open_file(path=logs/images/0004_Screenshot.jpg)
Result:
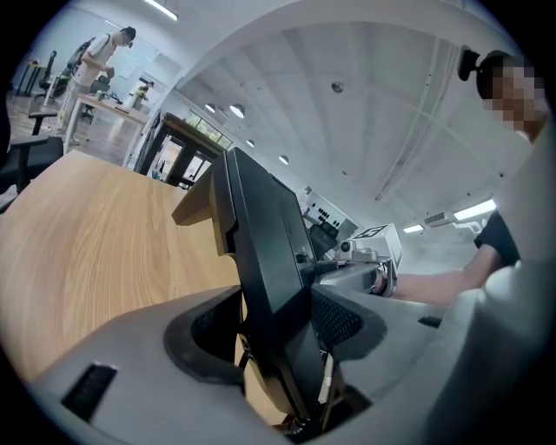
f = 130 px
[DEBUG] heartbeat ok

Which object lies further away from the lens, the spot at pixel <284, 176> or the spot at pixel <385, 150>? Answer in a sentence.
Of the spot at pixel <284, 176> and the spot at pixel <385, 150>, the more distant from the viewpoint is the spot at pixel <284, 176>.
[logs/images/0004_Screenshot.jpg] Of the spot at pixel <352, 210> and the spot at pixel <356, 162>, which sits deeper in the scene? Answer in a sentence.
Out of the spot at pixel <352, 210> and the spot at pixel <356, 162>, the one further from the camera is the spot at pixel <352, 210>.
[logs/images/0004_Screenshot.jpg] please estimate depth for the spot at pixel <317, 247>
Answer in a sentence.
The estimated depth of the spot at pixel <317, 247> from the camera is 219 cm.
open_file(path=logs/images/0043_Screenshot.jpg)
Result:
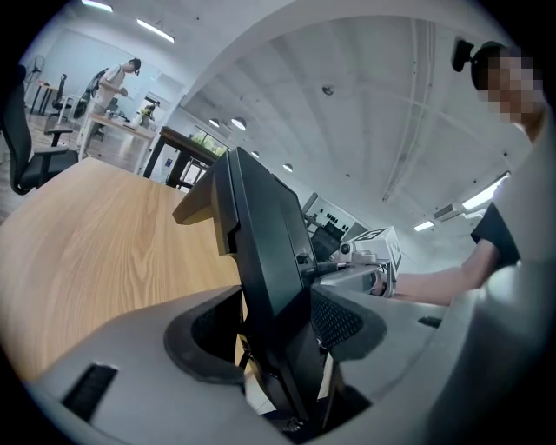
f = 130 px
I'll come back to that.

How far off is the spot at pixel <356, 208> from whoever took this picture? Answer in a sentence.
From where the picture was taken, the spot at pixel <356, 208> is about 549 cm away.
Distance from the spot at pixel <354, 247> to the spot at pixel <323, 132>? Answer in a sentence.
Between the spot at pixel <323, 132> and the spot at pixel <354, 247>, the distance is 460 cm.
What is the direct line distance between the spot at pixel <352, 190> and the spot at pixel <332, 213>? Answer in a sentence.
Taking depth into account, the spot at pixel <352, 190> and the spot at pixel <332, 213> are 177 cm apart.
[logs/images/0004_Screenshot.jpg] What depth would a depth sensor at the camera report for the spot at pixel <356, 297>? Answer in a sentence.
Relative to the camera, the spot at pixel <356, 297> sits at a depth of 7 cm.
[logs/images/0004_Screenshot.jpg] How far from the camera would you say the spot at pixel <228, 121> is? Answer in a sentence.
The distance from the camera to the spot at pixel <228, 121> is 537 cm.
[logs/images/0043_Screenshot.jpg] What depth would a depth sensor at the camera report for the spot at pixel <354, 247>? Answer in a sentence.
Measured from the camera, the spot at pixel <354, 247> is 20 cm away.
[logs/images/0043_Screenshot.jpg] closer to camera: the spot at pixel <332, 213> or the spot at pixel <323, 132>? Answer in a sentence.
In the depth comparison of the spot at pixel <332, 213> and the spot at pixel <323, 132>, the closer one is the spot at pixel <323, 132>.
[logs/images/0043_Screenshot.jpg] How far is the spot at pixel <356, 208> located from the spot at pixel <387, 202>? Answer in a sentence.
Taking depth into account, the spot at pixel <356, 208> and the spot at pixel <387, 202> are 140 cm apart.
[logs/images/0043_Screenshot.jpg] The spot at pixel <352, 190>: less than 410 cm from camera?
Nope
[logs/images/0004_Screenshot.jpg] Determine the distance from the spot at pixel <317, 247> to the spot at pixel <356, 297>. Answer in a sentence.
The actual distance between the spot at pixel <317, 247> and the spot at pixel <356, 297> is close to 225 cm.
